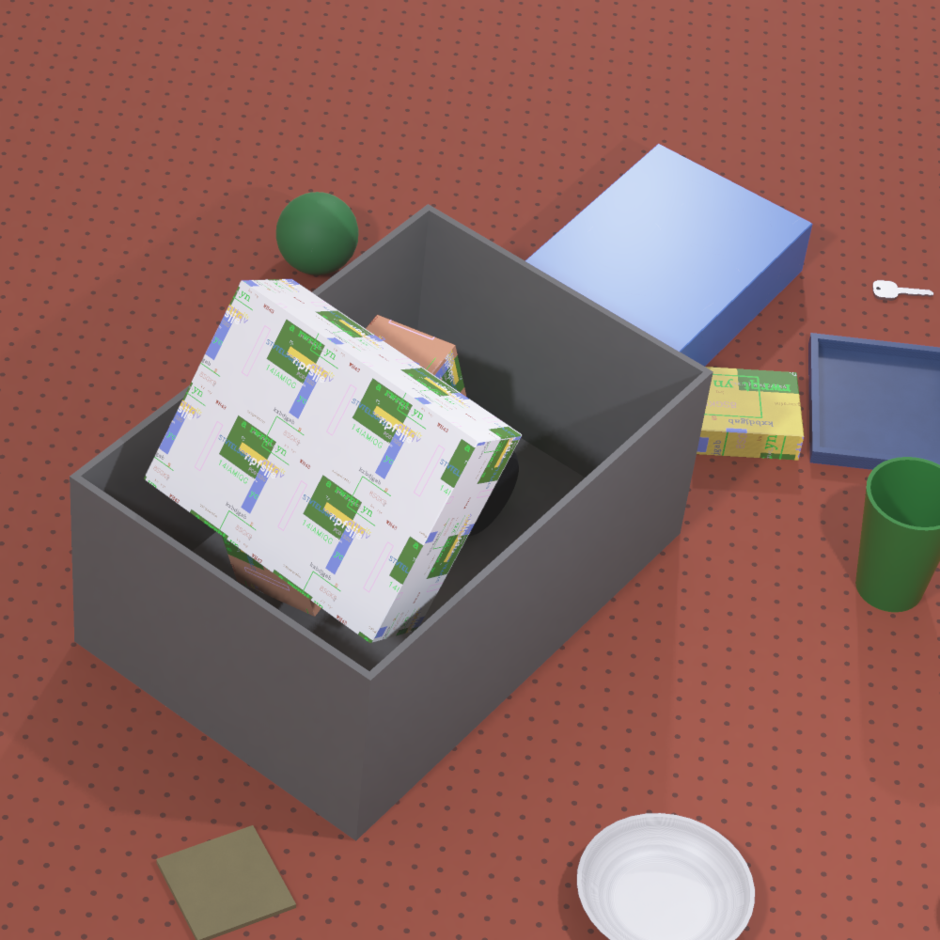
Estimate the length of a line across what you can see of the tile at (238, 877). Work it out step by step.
Actual span ≈ 7.0 cm
Endpoints: (176, 901), (274, 865)
Span in the image = sqrt((274 - 176)^2 + (901 - 865)^2) = 104 px
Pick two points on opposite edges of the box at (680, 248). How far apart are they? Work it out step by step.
Actual span ≈ 16.3 cm
Endpoints: (595, 199), (769, 301)
Span in the image = sqrt((769 - 595)^2 + (301 - 199)^2) = 202 px
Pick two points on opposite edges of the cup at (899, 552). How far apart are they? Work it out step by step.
Actual span ≈ 11.6 cm
Endpoints: (893, 611), (910, 457)
Span in the image = sqrt((910 - 893)^2 + (611 - 457)^2) = 155 px
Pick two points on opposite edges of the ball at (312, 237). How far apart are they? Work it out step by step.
Actual span ≈ 6.6 cm
Endpoints: (288, 262), (346, 204)
Span in the image = sqrt((346 - 288)^2 + (262 - 204)^2) = 82 px
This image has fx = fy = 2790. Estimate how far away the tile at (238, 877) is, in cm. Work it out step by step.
Depth = focal length * actual span / span in the image = 2790 * 7.0 / 104 = 187.8 cm
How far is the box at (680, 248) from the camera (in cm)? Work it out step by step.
Depth = focal length * actual span / span in the image = 2790 * 16.3 / 202 = 225.1 cm
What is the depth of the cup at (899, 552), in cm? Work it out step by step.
Depth = focal length * actual span / span in the image = 2790 * 11.6 / 155 = 208.8 cm
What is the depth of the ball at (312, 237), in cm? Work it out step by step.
Depth = focal length * actual span / span in the image = 2790 * 6.6 / 82 = 224.6 cm
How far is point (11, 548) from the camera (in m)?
2.030
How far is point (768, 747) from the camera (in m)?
1.961
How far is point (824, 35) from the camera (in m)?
2.540
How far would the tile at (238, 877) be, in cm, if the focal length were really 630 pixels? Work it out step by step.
Depth = focal length * actual span / span in the image = 630 * 7.0 / 104 = 42.4 cm
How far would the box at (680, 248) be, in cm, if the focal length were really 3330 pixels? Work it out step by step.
Depth = focal length * actual span / span in the image = 3330 * 16.3 / 202 = 268.7 cm
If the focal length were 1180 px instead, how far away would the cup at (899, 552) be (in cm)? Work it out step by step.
Depth = focal length * actual span / span in the image = 1180 * 11.6 / 155 = 88.3 cm
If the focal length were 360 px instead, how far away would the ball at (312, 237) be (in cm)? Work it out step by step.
Depth = focal length * actual span / span in the image = 360 * 6.6 / 82 = 29.0 cm
